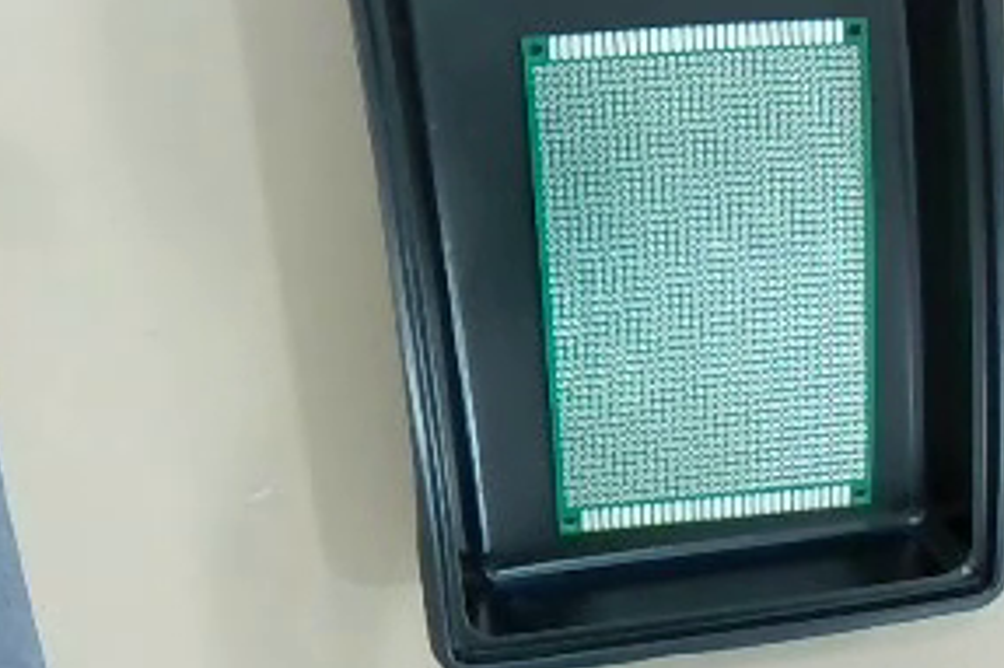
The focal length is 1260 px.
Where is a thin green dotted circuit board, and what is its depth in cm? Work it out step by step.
Location: (697, 148)
Edge pixels: (693, 24), (731, 519)
Span in pixels = √((731 - 693)² + (519 - 24)²) = 496 px
True span ≈ 12.0 cm
Depth = focal length · true span / span in pixels = 1260 · 12.0 / 496 = 30.5 cm
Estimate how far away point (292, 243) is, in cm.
29.0
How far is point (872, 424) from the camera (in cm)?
29.8
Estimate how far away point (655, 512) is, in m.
0.31
